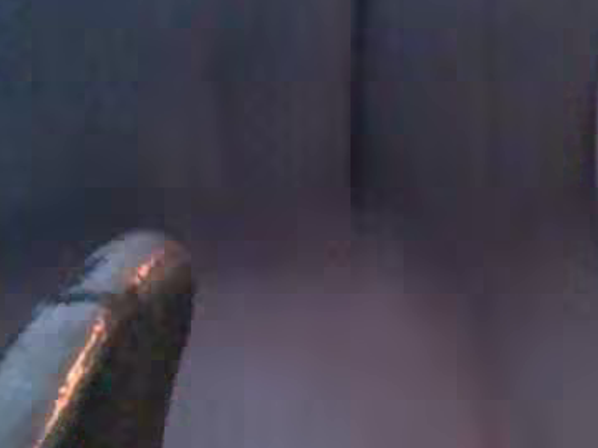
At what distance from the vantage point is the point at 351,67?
2.185 ft

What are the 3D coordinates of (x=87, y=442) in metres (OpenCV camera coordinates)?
(-0.020, 0.021, 0.064)

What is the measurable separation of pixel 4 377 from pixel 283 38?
1.969ft

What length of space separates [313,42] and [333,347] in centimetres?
31.7

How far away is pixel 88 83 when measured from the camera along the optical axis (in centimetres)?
59.3

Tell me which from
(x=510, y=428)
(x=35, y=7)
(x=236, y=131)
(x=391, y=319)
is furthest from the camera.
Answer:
(x=236, y=131)

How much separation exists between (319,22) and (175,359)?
0.591m

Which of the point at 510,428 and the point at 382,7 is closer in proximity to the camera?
the point at 510,428

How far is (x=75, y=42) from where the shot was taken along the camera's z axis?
582mm

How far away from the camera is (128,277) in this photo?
0.080 m

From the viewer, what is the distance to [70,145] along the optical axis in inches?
23.77

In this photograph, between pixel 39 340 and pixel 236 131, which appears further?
pixel 236 131

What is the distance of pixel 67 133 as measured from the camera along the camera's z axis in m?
0.600

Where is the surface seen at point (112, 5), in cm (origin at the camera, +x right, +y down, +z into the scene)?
(-15.4, -18.1, 58.0)

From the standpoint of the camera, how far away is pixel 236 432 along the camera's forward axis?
40.3 cm

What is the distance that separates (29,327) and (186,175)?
0.572 m

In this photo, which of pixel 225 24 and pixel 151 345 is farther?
pixel 225 24

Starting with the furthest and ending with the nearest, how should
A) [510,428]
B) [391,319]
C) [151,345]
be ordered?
[391,319], [510,428], [151,345]

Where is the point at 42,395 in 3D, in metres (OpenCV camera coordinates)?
(-0.023, 0.016, 0.063)

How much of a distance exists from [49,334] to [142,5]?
1.847ft

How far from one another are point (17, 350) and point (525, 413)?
0.431 m

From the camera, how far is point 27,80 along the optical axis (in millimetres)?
582

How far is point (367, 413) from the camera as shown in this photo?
1.378 feet
